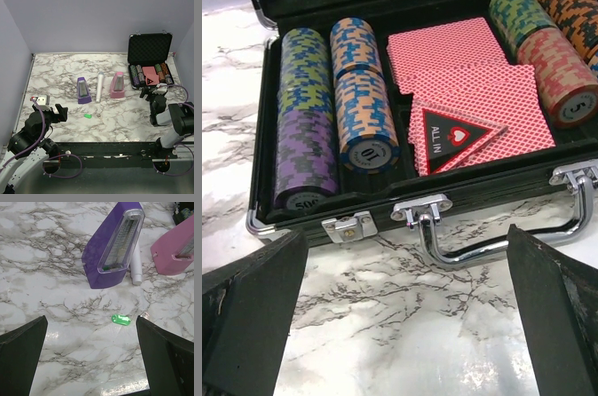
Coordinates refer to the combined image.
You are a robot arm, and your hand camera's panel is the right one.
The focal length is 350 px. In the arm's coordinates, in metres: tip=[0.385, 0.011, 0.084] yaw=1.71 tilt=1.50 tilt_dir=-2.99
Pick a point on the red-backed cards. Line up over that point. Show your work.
Red-backed cards: pixel (444, 49)
Spot straight below the gripper: (423, 296)
Error right in the image: about 0.025 m
Error up in the image: about 0.198 m
Image right, in the arm's axes = (cos(yaw), sin(yaw)) = (cos(1.71), sin(1.71)) = (-0.139, 0.990)
Image up, in the arm's axes = (-sin(yaw), cos(yaw)) = (-0.990, -0.139)
Move = error right * image right + error up * image up = 0.025 * (-0.139, 0.990) + 0.198 * (-0.990, -0.139) = (-0.199, -0.003) m
New position = tip + move = (0.385, 0.011) + (-0.199, -0.003) = (0.186, 0.008) m
Distance to move = sqrt((-0.199)^2 + (-0.003)^2) = 0.199 m
Already lined up (within 0.02 m)? 0.199 >= 0.02, so no
